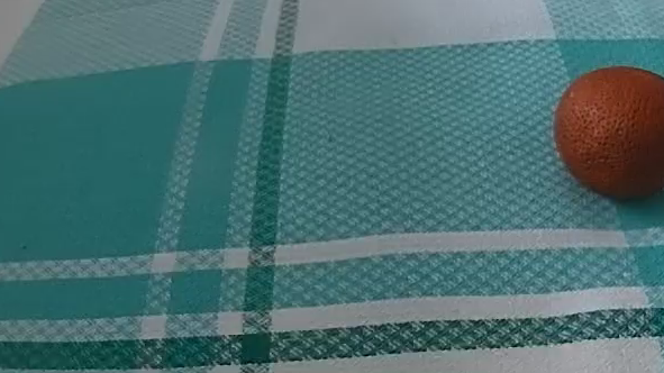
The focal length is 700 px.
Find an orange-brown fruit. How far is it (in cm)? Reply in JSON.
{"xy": [626, 130], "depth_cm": 13.5}
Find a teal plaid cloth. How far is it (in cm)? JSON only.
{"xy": [208, 182], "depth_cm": 15.4}
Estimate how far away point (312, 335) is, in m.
0.130
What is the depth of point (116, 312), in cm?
13.3
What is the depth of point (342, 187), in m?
0.153
